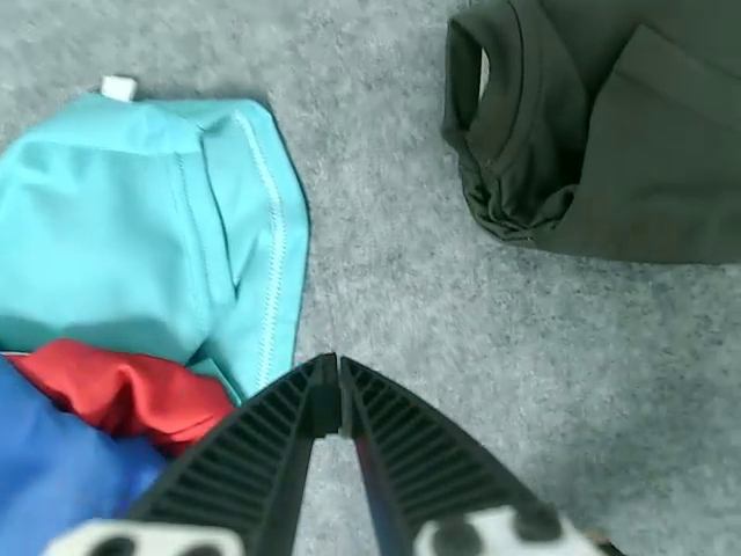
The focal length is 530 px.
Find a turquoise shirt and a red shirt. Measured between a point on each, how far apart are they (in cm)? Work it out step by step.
Turquoise shirt: at (152, 232), depth ≈ 21.2 cm
Red shirt: at (122, 395), depth ≈ 19.7 cm
Difference across the image ≈ 6.2 cm
Depth difference = 21.2 − 19.7 = 1.5 cm
Straight-line distance = √(difference across the image² + depth difference²) = √(6.2² + 1.5²) = 6.4 cm
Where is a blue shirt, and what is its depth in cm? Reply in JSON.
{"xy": [58, 475], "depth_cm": 19.1}
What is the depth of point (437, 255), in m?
0.224
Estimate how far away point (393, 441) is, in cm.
9.9
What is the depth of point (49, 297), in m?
0.213
